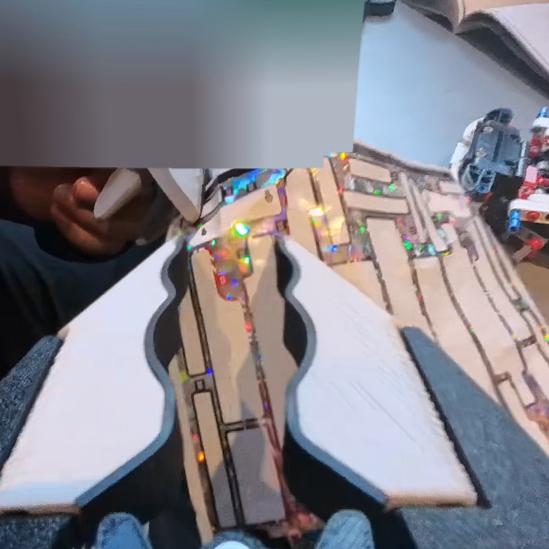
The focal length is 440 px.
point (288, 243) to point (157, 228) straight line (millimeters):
111
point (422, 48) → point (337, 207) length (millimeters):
349
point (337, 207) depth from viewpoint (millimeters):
179
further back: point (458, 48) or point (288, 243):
point (458, 48)
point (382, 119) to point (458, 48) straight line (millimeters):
162
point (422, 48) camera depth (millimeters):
447
